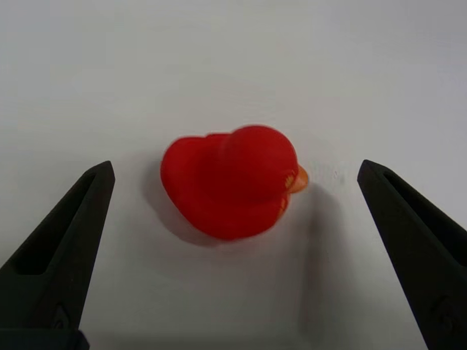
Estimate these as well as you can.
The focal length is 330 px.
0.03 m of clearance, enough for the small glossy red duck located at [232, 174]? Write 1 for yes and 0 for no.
0

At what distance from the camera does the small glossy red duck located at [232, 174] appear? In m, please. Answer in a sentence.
From the lens, the small glossy red duck located at [232, 174] is about 0.110 m away.

